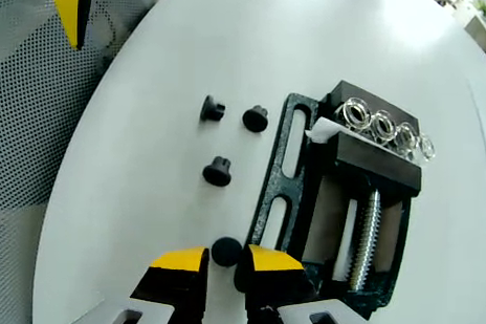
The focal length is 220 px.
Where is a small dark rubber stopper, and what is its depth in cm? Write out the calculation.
Position in the image: (217, 173)
Endpoints: (210, 163), (229, 182)
Span in pixels = sqrt((229 - 210)**2 + (182 - 163)**2) = 27 px
True span ~ 1.7 cm
Depth = focal length * true span / span in pixels = 220 * 1.7 / 27 = 13.9 cm
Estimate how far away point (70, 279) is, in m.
0.117
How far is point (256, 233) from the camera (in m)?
0.134
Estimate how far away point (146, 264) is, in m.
0.127
